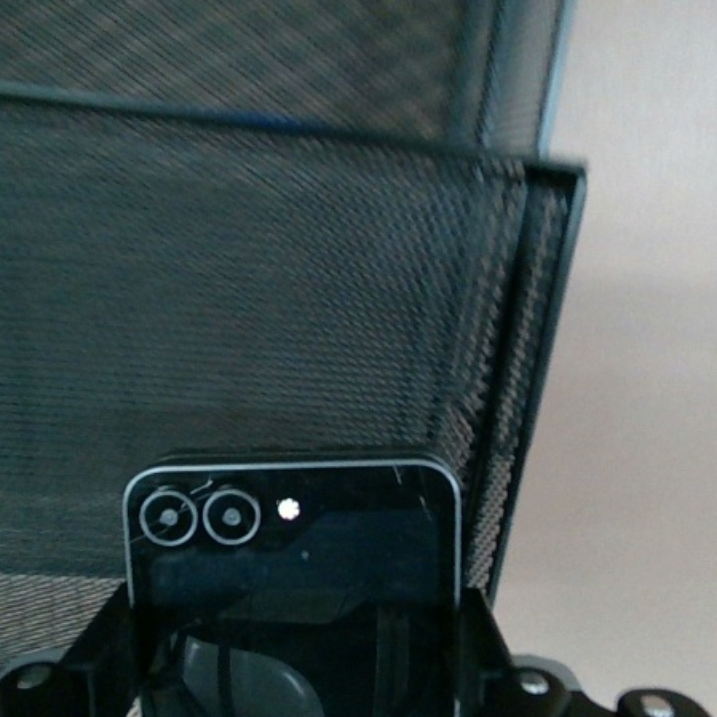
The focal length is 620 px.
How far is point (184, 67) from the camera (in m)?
0.271
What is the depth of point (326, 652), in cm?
14.4
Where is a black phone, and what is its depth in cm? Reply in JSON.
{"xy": [296, 583], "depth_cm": 14.1}
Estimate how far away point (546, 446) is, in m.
0.347
